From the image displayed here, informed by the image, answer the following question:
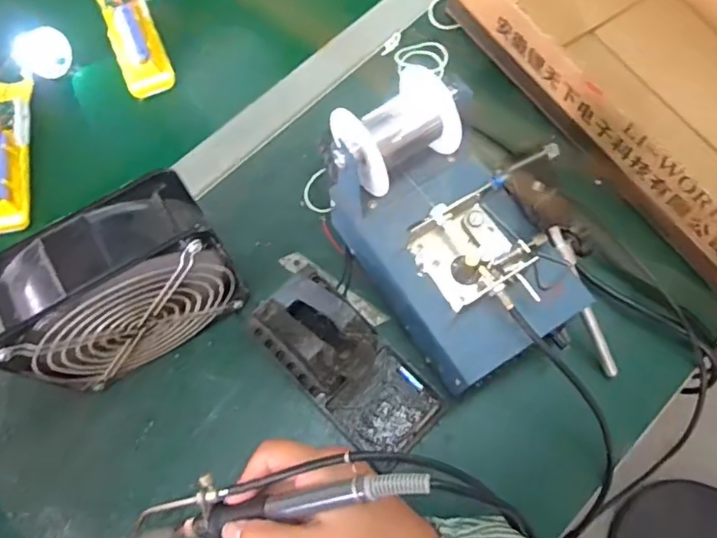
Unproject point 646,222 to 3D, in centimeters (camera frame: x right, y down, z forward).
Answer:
(25.0, -4.1, 50.2)

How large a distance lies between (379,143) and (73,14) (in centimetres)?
67.5

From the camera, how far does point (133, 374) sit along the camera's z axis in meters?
0.451

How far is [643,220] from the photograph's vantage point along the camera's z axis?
0.503 metres

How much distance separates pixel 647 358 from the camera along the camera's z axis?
459mm

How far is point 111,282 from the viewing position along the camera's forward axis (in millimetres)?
323

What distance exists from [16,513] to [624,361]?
48.3 centimetres

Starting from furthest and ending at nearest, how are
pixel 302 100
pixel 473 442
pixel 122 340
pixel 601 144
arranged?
pixel 302 100 → pixel 601 144 → pixel 473 442 → pixel 122 340

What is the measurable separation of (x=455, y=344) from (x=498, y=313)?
0.127ft

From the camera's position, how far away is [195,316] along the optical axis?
1.393 feet

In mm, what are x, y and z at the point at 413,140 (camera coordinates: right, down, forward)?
(39, -90, 401)

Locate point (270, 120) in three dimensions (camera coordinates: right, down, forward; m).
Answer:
(-0.082, -0.139, 0.531)

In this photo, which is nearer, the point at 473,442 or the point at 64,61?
the point at 473,442

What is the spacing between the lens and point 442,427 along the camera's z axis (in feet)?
1.452

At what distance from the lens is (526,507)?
421 mm

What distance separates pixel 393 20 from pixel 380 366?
353 millimetres

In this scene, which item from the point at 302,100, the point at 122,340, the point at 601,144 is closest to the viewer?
the point at 122,340

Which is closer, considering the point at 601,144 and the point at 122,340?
the point at 122,340

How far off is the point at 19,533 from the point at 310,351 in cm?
25.7

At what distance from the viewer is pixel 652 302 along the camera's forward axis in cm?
46.9

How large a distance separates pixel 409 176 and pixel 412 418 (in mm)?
184

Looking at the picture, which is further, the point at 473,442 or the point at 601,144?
the point at 601,144

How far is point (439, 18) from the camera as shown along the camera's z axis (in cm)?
58.0
